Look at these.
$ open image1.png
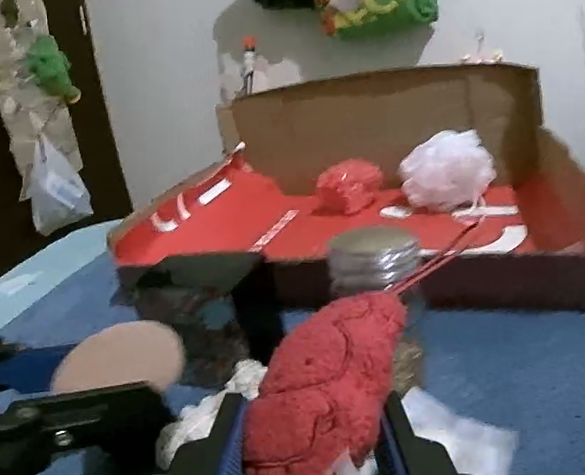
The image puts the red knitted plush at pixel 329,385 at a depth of one hundred one millimetres.
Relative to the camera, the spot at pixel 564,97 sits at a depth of one thousand eighty-three millimetres.
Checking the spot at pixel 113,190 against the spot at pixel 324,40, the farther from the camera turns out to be the spot at pixel 113,190.
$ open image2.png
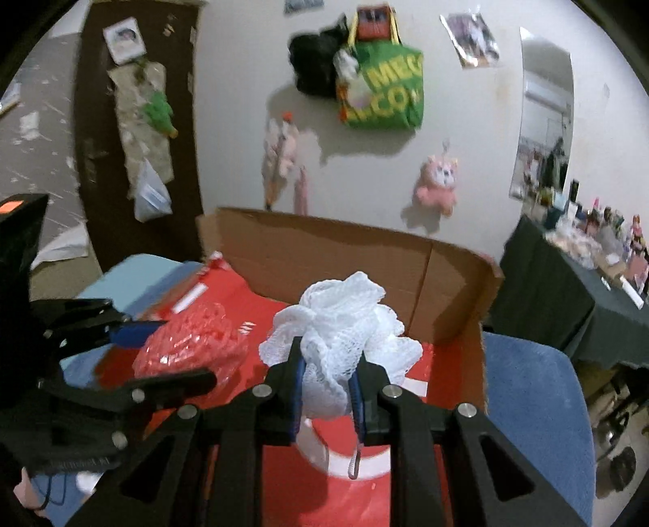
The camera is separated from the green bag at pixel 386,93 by six hundred eighty millimetres.
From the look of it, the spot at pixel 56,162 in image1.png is one thousand two hundred sixty-four millimetres from the camera.
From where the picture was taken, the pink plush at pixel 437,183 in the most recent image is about eight hundred fifty-nine millimetres away.
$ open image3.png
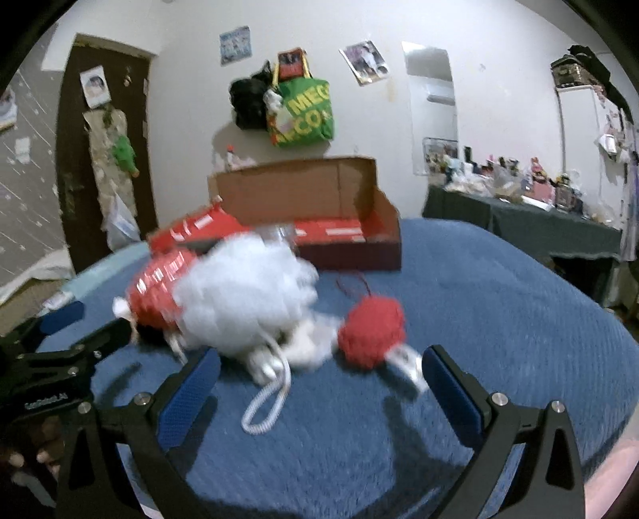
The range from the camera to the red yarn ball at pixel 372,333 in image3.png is one hundred forty-six millimetres.
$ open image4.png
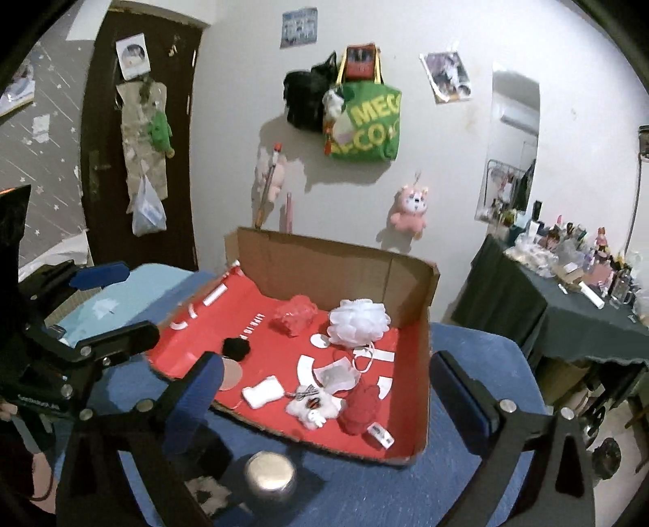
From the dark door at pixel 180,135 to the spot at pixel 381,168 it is one thousand two hundred forty-four millimetres.
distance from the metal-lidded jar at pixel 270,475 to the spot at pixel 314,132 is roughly one thousand three hundred millimetres
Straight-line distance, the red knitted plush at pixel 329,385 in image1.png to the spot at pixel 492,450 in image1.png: ninety-two millimetres.
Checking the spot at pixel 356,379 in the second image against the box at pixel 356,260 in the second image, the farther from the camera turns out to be the box at pixel 356,260 in the second image.
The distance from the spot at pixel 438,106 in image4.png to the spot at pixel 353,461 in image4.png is one thousand two hundred ninety-six millimetres.
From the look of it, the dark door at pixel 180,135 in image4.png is one thousand two hundred forty-eight millimetres from the camera.
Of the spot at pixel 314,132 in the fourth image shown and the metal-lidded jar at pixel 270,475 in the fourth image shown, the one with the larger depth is the spot at pixel 314,132 in the fourth image shown.
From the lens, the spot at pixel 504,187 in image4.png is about nine hundred fifty-eight millimetres away.
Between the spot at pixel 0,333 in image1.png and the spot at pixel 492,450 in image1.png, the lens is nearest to the spot at pixel 492,450 in image1.png.
